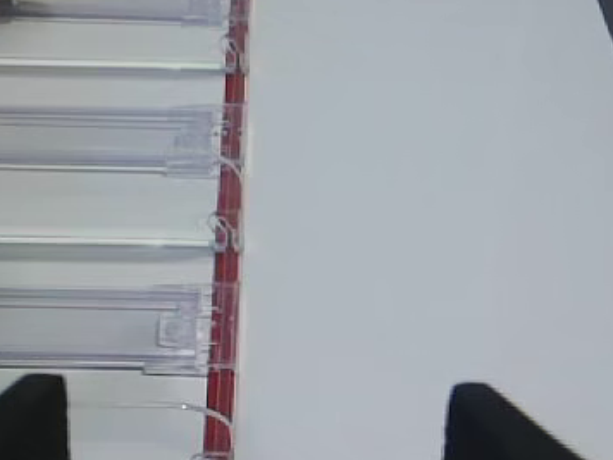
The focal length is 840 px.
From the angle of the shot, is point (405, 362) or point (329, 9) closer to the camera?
point (405, 362)

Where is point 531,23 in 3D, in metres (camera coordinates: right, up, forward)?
(0.123, 0.113, 0.473)

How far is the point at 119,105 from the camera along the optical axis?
415 mm

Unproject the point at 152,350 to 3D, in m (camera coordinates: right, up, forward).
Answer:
(-0.061, -0.048, 0.328)

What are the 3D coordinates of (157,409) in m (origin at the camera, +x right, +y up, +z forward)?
(-0.056, -0.067, 0.313)

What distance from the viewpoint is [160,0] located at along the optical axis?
0.469 metres

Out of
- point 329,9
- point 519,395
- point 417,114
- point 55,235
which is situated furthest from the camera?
point 329,9

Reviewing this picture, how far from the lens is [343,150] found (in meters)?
0.404

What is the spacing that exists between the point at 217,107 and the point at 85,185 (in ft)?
0.259

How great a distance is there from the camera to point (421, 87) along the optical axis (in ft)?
1.427

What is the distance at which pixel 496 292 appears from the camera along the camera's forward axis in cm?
35.7

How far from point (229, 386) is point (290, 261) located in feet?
0.216

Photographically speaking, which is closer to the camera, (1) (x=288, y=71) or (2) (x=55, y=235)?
(2) (x=55, y=235)

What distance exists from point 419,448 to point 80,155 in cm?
20.4

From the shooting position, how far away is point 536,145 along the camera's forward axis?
41.4 centimetres

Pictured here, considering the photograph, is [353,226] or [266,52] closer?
[353,226]

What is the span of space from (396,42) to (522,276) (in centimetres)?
15.9

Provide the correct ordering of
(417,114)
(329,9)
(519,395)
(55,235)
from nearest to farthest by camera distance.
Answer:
(519,395) → (55,235) → (417,114) → (329,9)

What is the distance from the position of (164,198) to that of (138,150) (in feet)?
0.108

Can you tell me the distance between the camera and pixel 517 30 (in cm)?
46.9

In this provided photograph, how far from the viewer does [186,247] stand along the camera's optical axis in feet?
1.186

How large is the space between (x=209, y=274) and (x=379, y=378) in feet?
0.275

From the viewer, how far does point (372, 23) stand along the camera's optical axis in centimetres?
46.6
